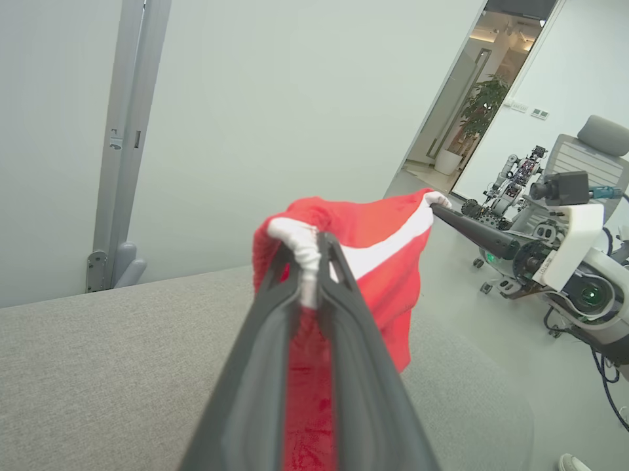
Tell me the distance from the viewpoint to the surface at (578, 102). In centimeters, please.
About 260.2 cm from the camera.
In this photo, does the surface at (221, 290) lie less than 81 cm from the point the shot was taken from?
yes
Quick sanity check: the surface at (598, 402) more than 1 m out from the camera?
yes
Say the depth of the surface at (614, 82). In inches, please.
Depth: 96.4 in.
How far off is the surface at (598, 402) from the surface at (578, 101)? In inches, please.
It's about 96.6 in.
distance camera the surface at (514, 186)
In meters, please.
2.683 m or so.
